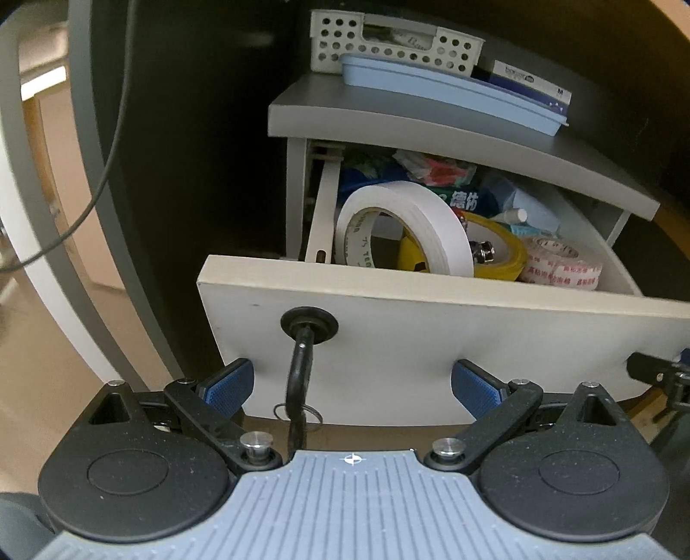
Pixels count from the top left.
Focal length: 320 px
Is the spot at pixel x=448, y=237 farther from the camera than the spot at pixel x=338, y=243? No
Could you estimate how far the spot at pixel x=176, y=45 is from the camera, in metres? Approximately 0.163 metres
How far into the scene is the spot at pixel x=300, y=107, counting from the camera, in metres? Approximately 0.196 metres
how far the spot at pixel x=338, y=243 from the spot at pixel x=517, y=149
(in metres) Approximately 0.157 metres
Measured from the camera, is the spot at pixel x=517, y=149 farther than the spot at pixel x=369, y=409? Yes
